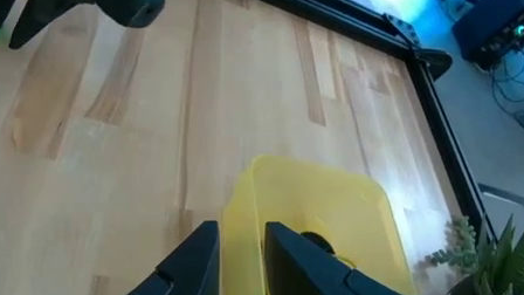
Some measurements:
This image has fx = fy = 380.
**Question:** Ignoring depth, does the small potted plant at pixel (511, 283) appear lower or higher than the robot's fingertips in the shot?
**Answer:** lower

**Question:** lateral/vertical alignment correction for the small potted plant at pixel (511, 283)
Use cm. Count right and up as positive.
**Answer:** 21.2, -11.9

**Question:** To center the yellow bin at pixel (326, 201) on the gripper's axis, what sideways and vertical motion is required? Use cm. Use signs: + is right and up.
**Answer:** 8.6, -8.0

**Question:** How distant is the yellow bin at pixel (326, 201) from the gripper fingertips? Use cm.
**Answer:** 23.6

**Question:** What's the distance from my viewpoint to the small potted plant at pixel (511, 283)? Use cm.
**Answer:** 28.2

